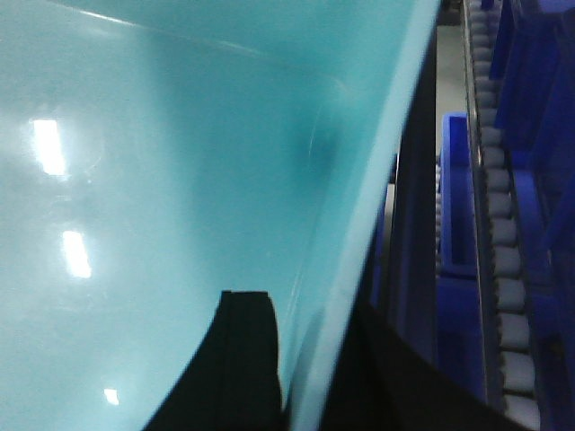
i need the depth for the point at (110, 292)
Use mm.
I'd estimate 188 mm.
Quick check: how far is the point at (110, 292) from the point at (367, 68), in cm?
Around 13.6 cm, point to point.
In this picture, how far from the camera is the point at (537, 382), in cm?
I'd estimate 35.5 cm.
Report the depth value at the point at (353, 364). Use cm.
It's roughly 8.5 cm from the lens.
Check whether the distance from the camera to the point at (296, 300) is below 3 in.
No.
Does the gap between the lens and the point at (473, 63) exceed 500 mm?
Yes.
